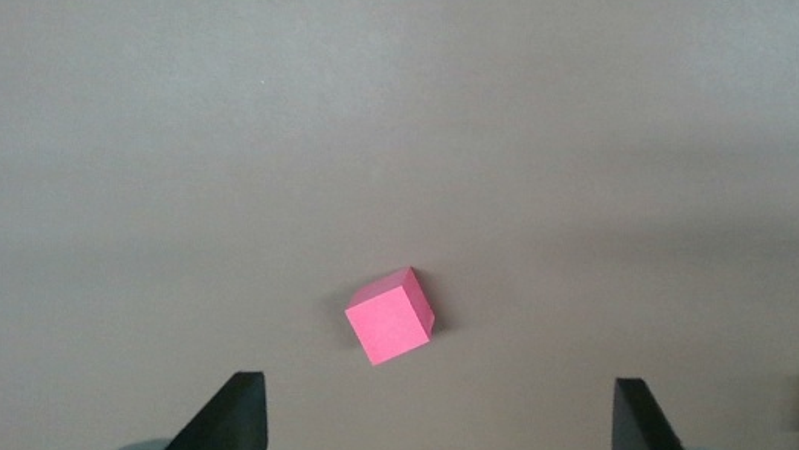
I need to move sideways to line up with the pale pink matte cube near (389, 315), and the move is 2.8 inches left.
To be level with the pale pink matte cube near (389, 315), the gripper must still advance 14.5 inches.
